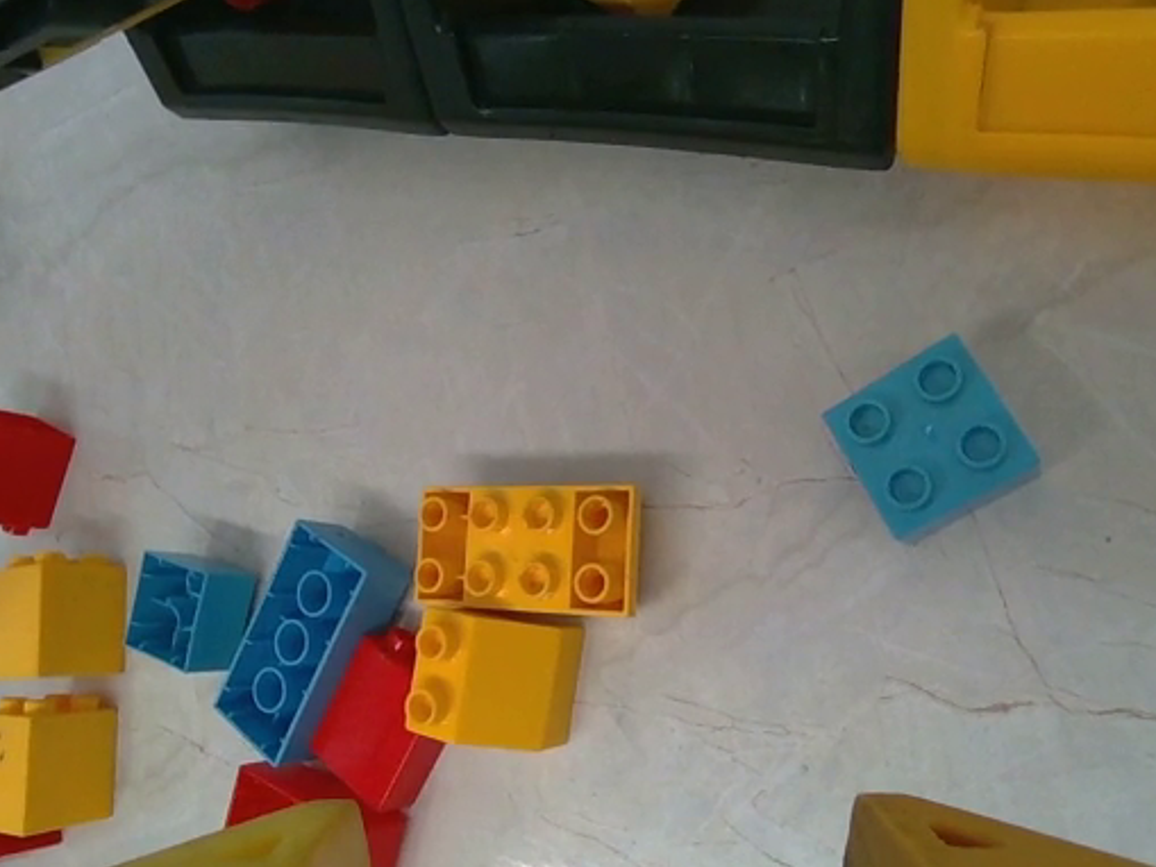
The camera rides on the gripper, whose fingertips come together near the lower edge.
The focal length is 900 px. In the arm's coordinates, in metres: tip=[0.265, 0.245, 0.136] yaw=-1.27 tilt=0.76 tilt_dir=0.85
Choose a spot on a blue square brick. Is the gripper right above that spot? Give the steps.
Blue square brick: pixel (932, 434)
Spot straight below the gripper: (846, 746)
Gap right in the image ≈ 0.025 m
Gap up in the image ≈ 0.064 m
Image right, in the arm's axes = (cos(yaw), sin(yaw)) = (cos(-1.27), sin(-1.27)) = (0.296, -0.955)
Image up, in the arm's axes = (-sin(yaw), cos(yaw)) = (0.955, 0.296)
Move = gap right × image right + gap up × image up = 0.025 × (0.296, -0.955) + 0.064 × (0.955, 0.296) = (0.069, -0.005) m
New position = tip + move = (0.265, 0.245) + (0.069, -0.005) = (0.334, 0.240) m
Distance to move = √(0.069² + (-0.005)²) = 0.069 m
Lined up (within 0.02 m)? 0.069 ≥ 0.02, so no
